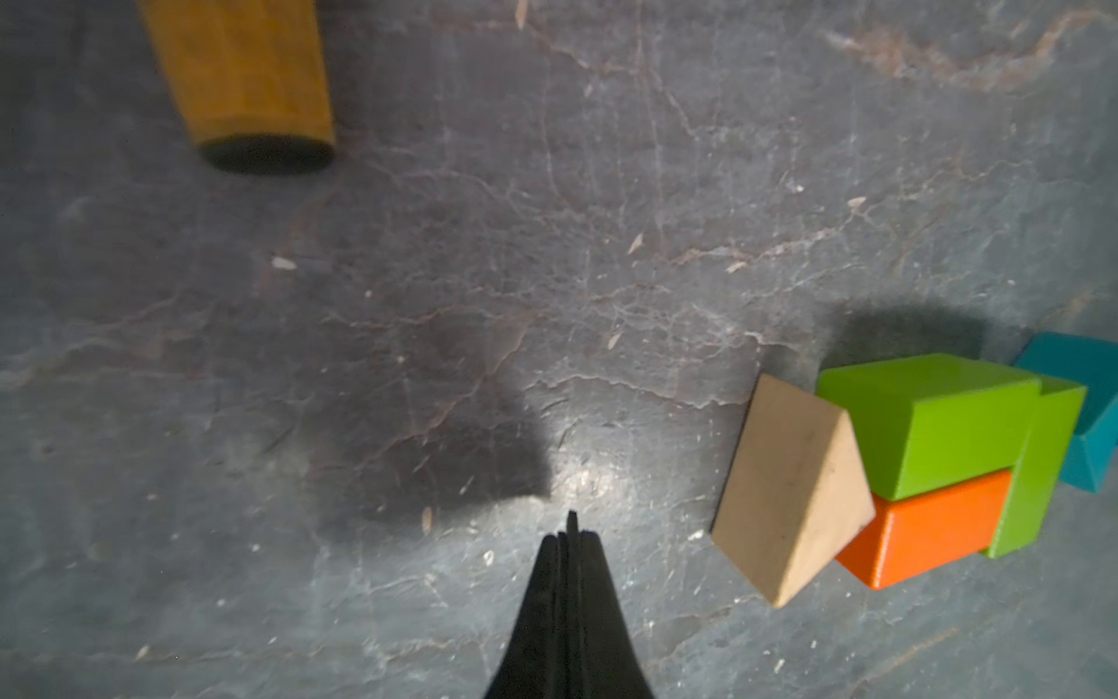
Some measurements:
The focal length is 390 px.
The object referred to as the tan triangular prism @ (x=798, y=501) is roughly 6 centimeters long.
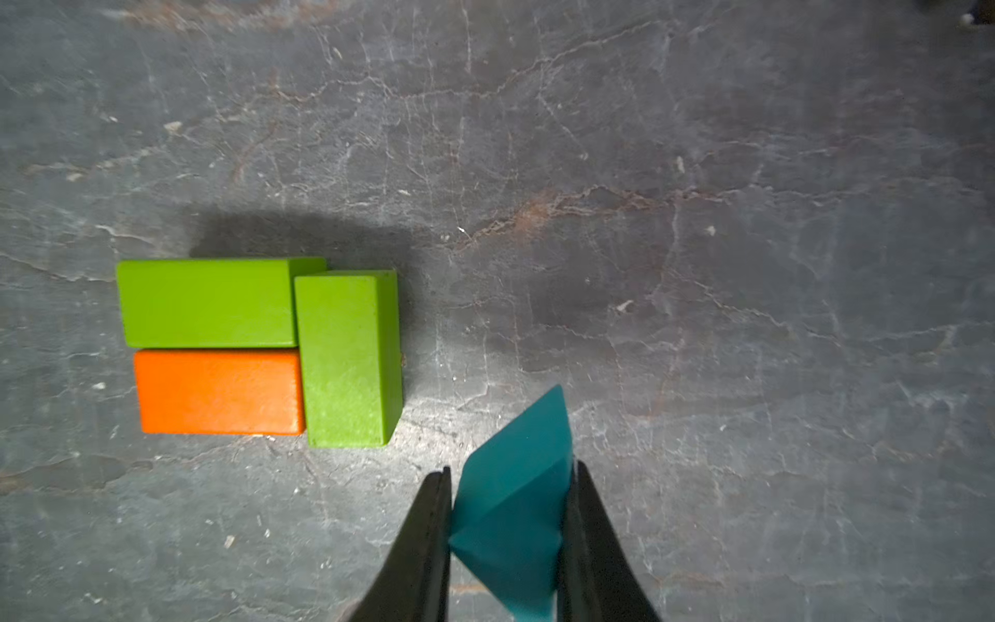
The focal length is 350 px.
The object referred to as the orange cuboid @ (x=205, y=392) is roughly 6 centimeters long.
